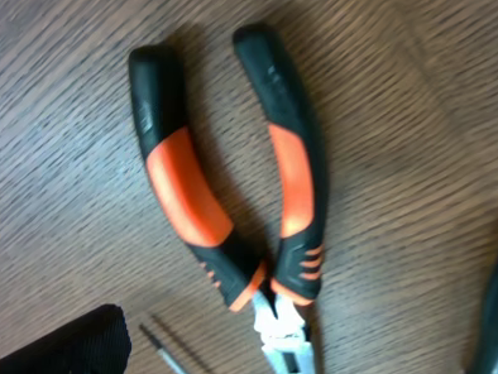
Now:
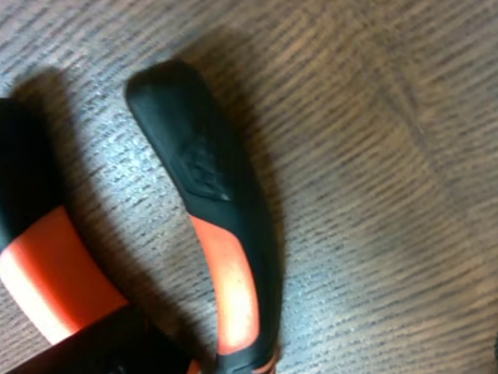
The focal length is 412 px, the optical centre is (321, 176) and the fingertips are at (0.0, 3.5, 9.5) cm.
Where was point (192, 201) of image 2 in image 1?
[271, 112]
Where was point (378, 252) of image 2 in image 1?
[399, 168]
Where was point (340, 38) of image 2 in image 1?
[371, 7]
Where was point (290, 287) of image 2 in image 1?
[334, 198]
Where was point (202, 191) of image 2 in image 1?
[278, 106]
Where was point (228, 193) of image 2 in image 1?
[294, 109]
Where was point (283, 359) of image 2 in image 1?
[327, 261]
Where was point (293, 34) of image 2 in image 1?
[339, 5]
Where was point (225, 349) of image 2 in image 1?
[286, 232]
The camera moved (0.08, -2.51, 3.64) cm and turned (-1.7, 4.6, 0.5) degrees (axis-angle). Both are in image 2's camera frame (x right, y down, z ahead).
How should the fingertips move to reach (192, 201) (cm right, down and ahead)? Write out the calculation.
Match in image 1: (271, 112)
Lens distortion: small
Without the rotation = (271, 112) rotated by (1.7, -4.6, -0.5) degrees = (236, 99)
Shift in y = 99 - 201 = -102 px
Pixels from centre = 99 - 176 = -77 px
Depth = (focal length * move down - pixels from centre * move ahead) / shift = (412 * (-2.51) - (-77) * 3.64) / (-102) = (-1034.12 - (-280.28)) / (-102) = -753.84 / (-102) = 7.4 cm
Right of the camera = (x - centre x) * depth / focal length = (192 - 321) * 7.4 / 412 = -2.3 cm
Down from the camera = (y - centre y) * depth / focal length = (201 - 176) * 7.4 / 412 = 0.4 cm
From the fingertips = (right, down, depth) - fingertips = (-2.3, 0.4, 7.4) - (0.0, 3.5, 9.5) = (-2.3, -3.1, -2.1) cm
Between the fingers? no
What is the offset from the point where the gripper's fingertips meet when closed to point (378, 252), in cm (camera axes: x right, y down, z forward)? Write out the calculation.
Match in image 1: (399, 168)
Lens distortion: small
Without the rotation = (399, 168) rotated by (1.7, -4.6, -0.5) degrees = (365, 155)
Shift in y = 155 - 252 = -97 px
Pixels from centre = 155 - 176 = -21 px
Depth = (focal length * move down - pixels from centre * move ahead) / shift = (412 * (-2.51) - (-21) * 3.64) / (-97) = (-1034.12 - (-76.44)) / (-97) = -957.68 / (-97) = 9.9 cm
Right of the camera = (x - centre x) * depth / focal length = (378 - 321) * 9.9 / 412 = 1.4 cm
Down from the camera = (y - centre y) * depth / focal length = (252 - 176) * 9.9 / 412 = 1.8 cm
From the fingertips = (right, down, depth) - fingertips = (1.4, 1.8, 9.9) - (0.0, 3.5, 9.5) = (1.4, -1.7, 0.4) cm
Between the fingers? maybe
